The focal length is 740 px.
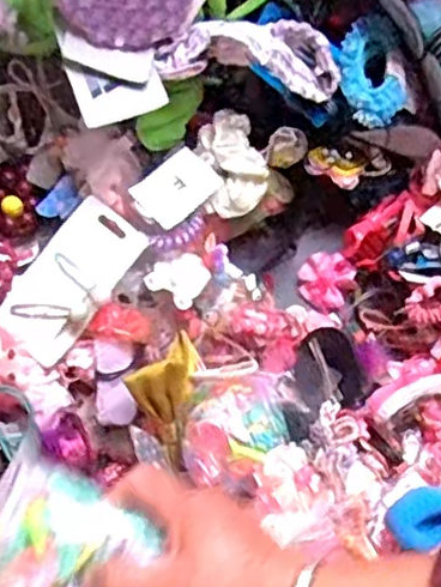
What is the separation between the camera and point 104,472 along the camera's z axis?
556 millimetres

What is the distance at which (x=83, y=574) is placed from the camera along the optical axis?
37.3 cm

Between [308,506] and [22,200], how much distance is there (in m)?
0.356

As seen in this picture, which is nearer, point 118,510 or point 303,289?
point 118,510

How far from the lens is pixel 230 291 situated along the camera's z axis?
0.656 metres

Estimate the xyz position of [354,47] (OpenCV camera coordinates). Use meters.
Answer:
(0.112, -0.203, 0.642)

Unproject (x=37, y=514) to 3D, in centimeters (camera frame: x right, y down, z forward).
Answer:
(-9.7, 11.7, 38.6)

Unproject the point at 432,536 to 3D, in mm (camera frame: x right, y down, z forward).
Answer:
(146, 166, 487)

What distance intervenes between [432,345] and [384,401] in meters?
0.065

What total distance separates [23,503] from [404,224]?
15.39 inches

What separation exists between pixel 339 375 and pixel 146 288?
0.170 metres

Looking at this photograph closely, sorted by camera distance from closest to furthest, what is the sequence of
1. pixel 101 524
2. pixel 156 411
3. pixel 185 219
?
pixel 101 524, pixel 156 411, pixel 185 219

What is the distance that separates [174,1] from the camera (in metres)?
0.561

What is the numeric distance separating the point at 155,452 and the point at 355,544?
0.580 feet

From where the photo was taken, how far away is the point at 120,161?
60.0 centimetres

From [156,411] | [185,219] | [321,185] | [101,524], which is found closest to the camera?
[101,524]

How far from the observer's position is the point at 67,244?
0.605 meters

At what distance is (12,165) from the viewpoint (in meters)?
0.639

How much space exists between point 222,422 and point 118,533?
14.4 centimetres

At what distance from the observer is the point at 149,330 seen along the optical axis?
0.580 metres

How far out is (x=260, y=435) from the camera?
50.4 centimetres

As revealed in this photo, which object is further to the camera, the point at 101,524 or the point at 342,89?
the point at 342,89
